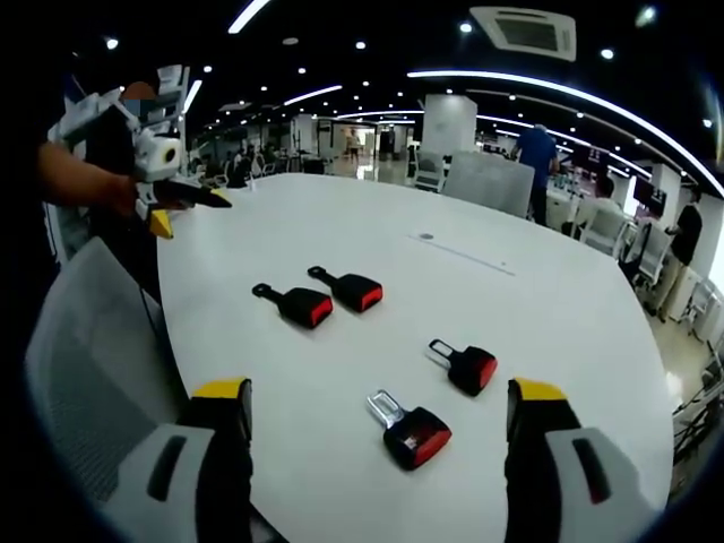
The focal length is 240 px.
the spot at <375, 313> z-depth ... 0.35 metres
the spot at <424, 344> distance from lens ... 0.30 metres
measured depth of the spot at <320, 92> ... 4.82 metres
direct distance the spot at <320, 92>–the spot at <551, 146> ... 5.70 metres
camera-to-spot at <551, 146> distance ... 1.74 metres
